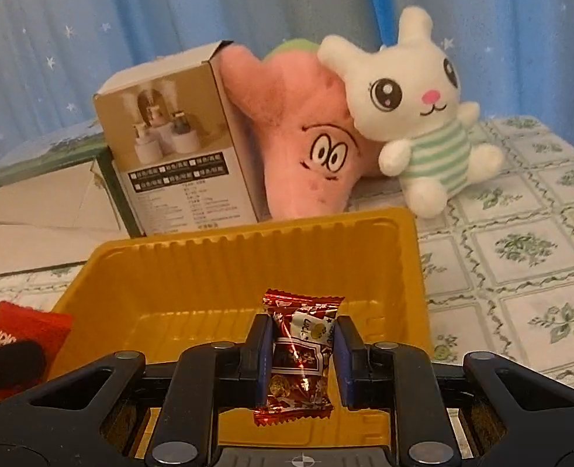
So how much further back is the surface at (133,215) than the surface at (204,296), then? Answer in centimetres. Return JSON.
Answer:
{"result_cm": 10.9}
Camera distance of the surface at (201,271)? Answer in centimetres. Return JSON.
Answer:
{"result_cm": 35.3}
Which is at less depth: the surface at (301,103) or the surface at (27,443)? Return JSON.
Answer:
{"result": "surface at (27,443)"}
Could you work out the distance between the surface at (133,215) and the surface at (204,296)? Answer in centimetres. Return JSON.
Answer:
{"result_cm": 16.7}
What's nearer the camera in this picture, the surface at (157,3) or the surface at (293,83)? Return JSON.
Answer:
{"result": "surface at (293,83)"}
